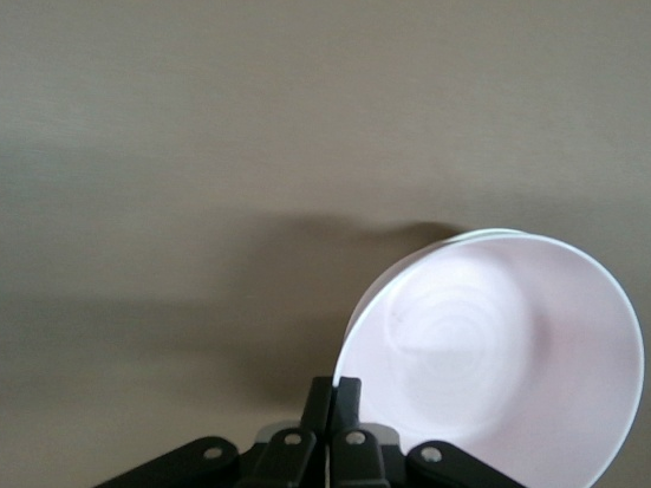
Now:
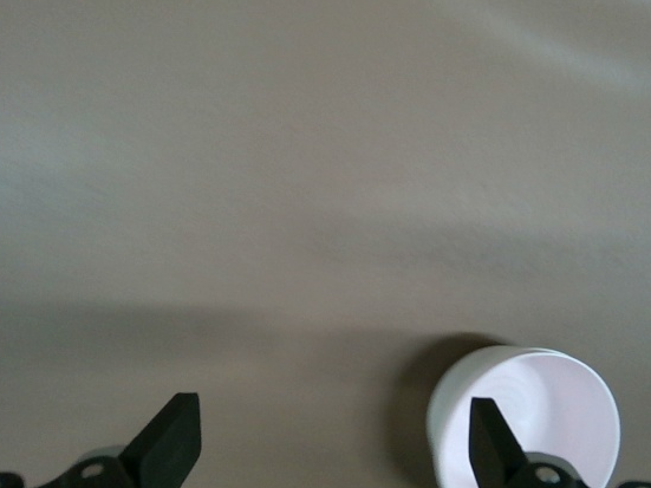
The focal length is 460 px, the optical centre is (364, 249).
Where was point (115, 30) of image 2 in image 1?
out of view
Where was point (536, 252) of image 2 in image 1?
[514, 122]
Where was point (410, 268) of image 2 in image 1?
[362, 138]
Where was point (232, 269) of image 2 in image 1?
[149, 134]
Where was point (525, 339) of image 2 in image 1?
[499, 225]
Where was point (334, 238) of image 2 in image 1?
[270, 99]
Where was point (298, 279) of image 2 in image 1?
[228, 147]
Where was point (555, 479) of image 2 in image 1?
on the gripper
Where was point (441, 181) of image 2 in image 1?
[397, 33]
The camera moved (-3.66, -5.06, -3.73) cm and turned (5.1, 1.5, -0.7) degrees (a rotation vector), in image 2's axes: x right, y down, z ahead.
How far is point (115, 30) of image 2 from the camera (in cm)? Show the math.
In image 1: out of view, so can't triangulate
Depth ≈ 24.8 cm
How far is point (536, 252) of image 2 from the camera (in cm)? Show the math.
In image 1: (514, 122)
Lens distortion: small
Corrected for the turn = (514, 122) rotated by (-5.1, -1.5, 0.7) degrees = (499, 168)
Disparity in y = 168 - 252 = -84 px
Pixels from centre = 168 - 249 = -81 px
Depth = (focal length · move down - pixels from centre · move ahead) / disparity = (460 · (-5.06) - (-81) · (-3.73)) / (-84) = (-2327.6 - 302.13) / (-84) = -2629.73 / (-84) = 31.3 cm
